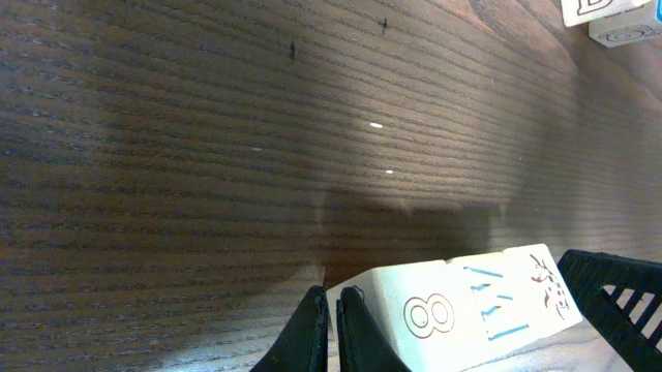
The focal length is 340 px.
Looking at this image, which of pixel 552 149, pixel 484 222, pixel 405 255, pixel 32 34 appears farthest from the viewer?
pixel 552 149

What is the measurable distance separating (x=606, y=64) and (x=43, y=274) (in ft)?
0.953

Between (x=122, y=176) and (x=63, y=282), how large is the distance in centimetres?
2.7

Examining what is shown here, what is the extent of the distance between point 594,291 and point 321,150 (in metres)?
0.113

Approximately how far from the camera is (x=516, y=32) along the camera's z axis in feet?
0.521

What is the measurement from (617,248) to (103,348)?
308 millimetres

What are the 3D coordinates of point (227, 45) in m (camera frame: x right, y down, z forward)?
(-0.029, -0.038, 0.091)

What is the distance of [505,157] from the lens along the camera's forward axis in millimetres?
162

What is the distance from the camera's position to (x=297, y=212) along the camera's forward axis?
0.349 feet

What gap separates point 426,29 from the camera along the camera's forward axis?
12.9 cm

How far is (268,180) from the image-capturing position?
0.329 feet

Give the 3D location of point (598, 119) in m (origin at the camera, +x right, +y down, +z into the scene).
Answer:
(0.168, -0.043, 0.210)

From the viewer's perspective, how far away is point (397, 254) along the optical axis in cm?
13.0

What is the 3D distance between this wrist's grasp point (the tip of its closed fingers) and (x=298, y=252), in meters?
0.020

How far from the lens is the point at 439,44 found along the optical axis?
133 millimetres

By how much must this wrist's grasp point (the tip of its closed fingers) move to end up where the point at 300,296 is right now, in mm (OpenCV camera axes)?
(-10, 2, 14)

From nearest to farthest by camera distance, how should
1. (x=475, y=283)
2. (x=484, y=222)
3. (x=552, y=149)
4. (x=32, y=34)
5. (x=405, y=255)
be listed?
(x=32, y=34) < (x=475, y=283) < (x=405, y=255) < (x=484, y=222) < (x=552, y=149)

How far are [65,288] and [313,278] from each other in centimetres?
6.6

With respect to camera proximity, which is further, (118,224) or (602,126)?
(602,126)

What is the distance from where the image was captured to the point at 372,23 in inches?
4.55

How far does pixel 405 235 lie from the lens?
131mm

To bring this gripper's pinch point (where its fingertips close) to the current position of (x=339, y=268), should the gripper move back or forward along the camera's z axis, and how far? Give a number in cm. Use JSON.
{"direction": "forward", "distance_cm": 2.1}

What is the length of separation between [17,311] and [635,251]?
360 millimetres

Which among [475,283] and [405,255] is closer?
[475,283]

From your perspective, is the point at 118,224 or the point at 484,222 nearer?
the point at 118,224

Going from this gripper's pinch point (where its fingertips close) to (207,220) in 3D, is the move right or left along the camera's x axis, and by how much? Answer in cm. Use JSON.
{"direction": "left", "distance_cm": 3.4}

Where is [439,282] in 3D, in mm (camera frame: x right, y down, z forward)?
(30, 27, 95)
